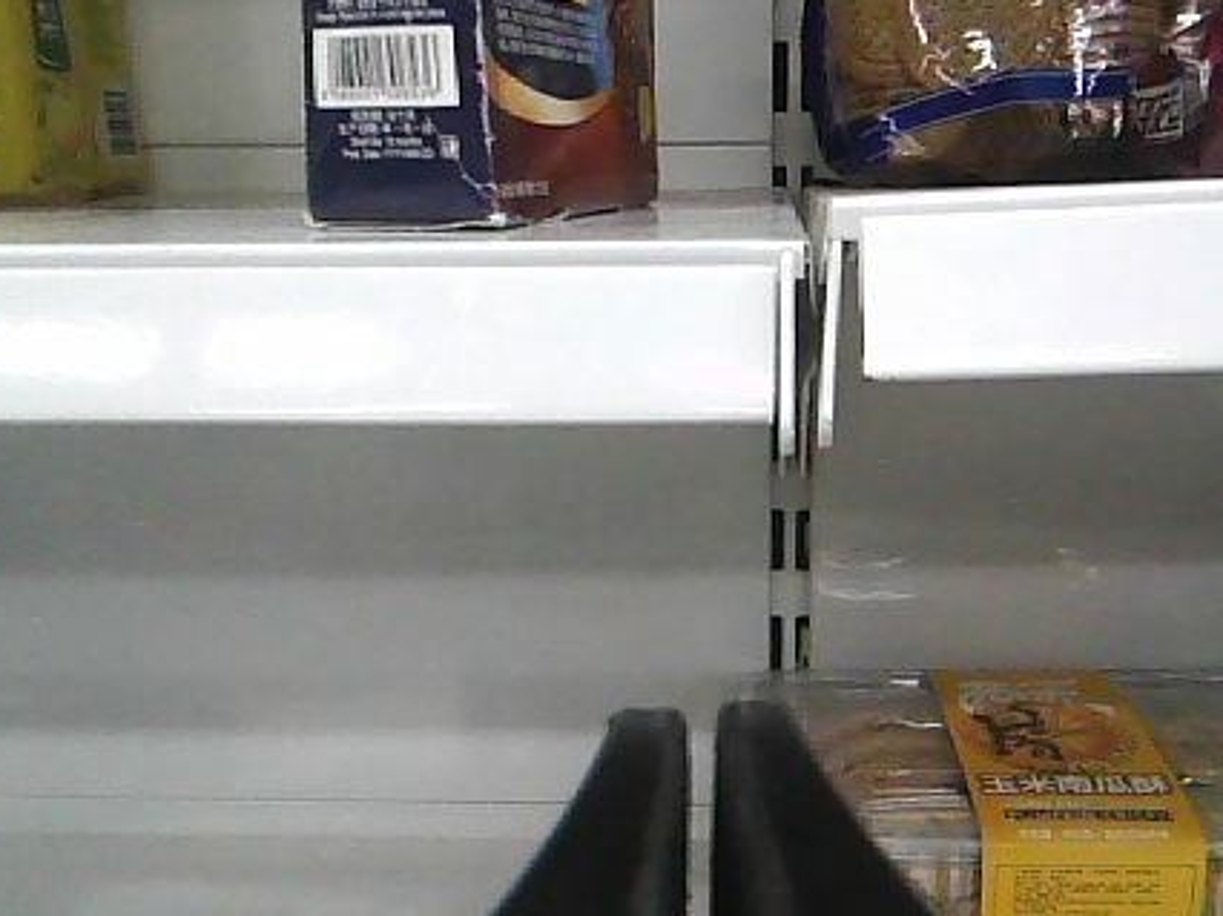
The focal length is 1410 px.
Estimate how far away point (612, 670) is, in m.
0.633
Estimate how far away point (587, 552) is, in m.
0.621
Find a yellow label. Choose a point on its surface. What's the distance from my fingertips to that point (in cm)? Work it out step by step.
Where the fingertips would meet: at (696, 812), depth: about 12.0 cm
Yellow label: at (1083, 834), depth: about 46.4 cm
Forward = object depth - fingertip depth = 46.4 - 12.0 = 34.4 cm
Right of the fingertips: about 12.7 cm
Down from the fingertips: about 9.2 cm
Straight-line distance = sqrt(forward^2 + right^2 + down^2) = sqrt(34.4^2 + 12.7^2 + 9.2^2) = 37.8 cm
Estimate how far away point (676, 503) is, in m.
0.614
